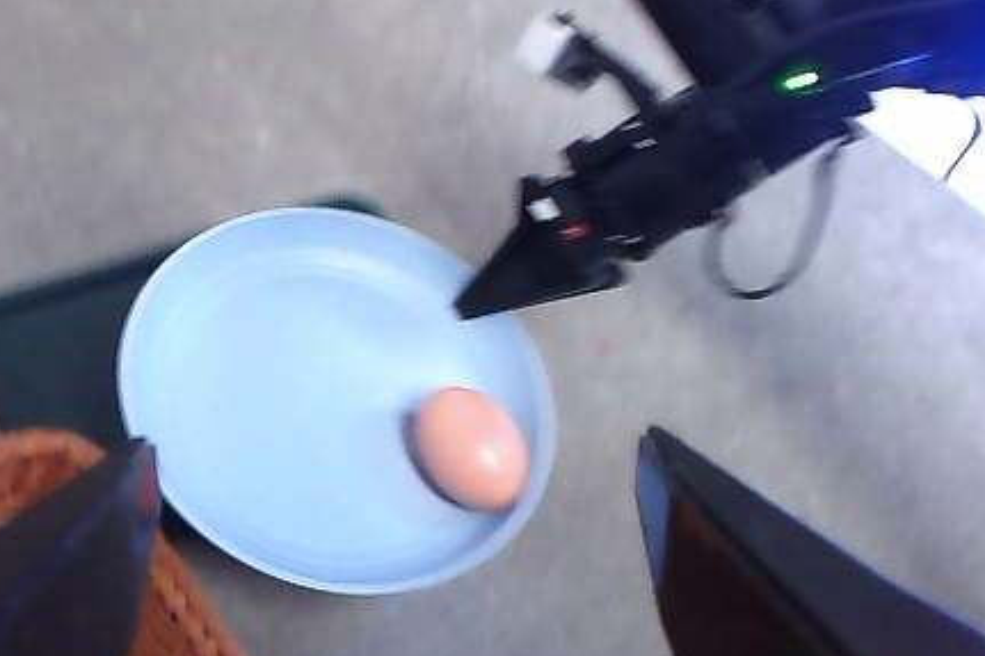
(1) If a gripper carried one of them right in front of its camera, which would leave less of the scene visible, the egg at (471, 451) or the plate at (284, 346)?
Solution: The plate.
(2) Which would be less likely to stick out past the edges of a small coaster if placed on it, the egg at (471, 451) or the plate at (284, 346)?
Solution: The egg.
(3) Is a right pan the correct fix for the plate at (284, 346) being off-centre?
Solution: No.
